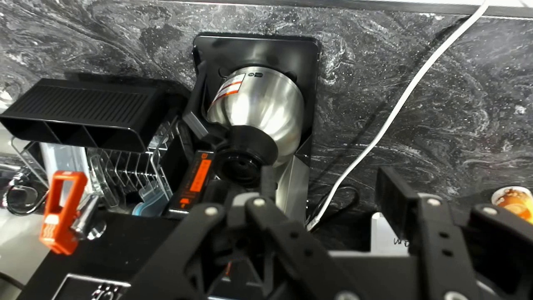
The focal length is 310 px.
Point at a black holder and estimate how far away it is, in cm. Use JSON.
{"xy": [79, 112], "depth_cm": 52.9}
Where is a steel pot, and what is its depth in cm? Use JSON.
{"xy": [266, 100], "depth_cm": 49.6}
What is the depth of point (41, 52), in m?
0.634
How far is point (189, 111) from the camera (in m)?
0.438
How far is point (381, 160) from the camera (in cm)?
67.3
